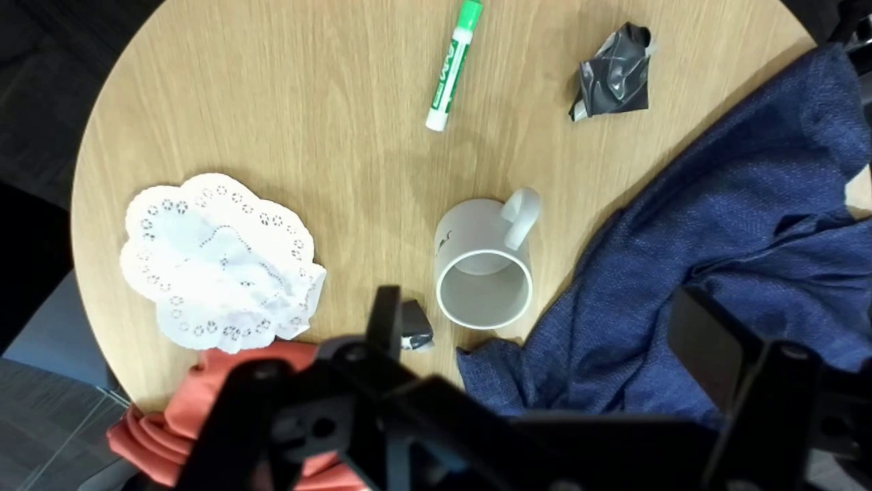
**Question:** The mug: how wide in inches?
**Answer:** ~3.4 inches

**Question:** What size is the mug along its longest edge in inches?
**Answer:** ~5.2 inches

